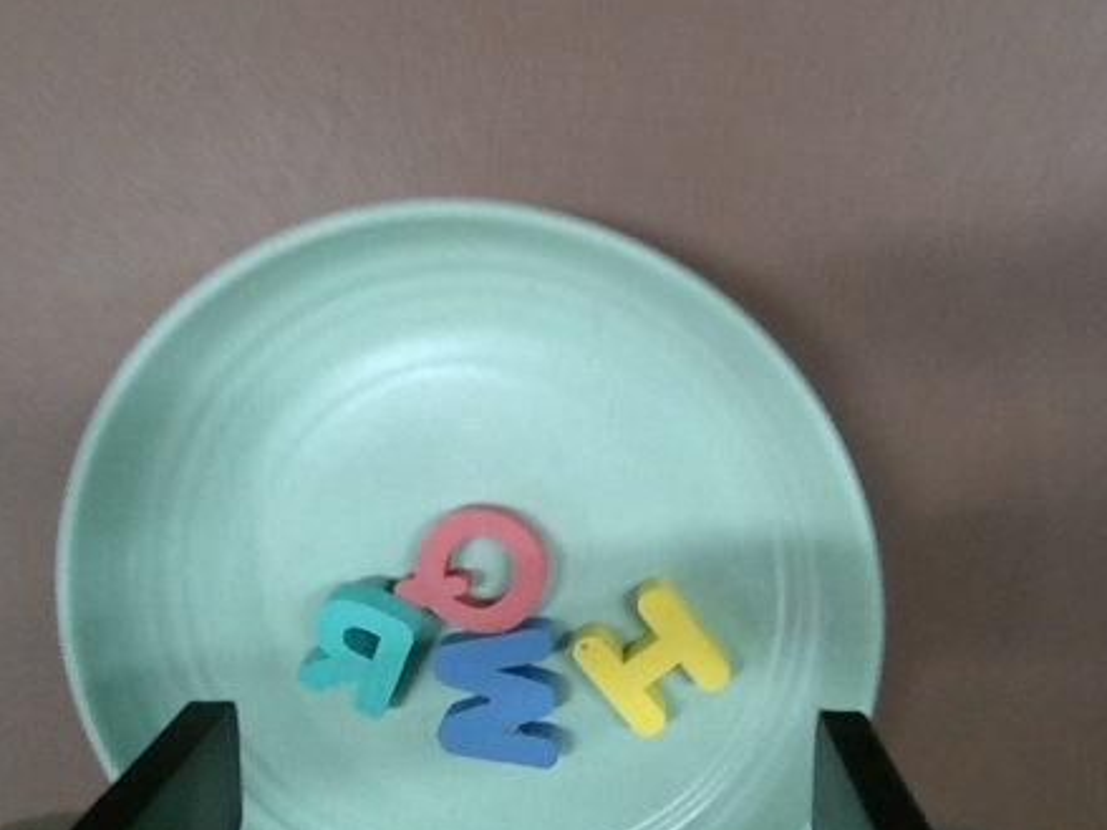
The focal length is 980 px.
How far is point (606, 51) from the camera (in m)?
0.237
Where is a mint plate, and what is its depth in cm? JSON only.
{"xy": [180, 430], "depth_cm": 24.8}
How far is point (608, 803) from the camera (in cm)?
26.0
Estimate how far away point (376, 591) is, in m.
0.250
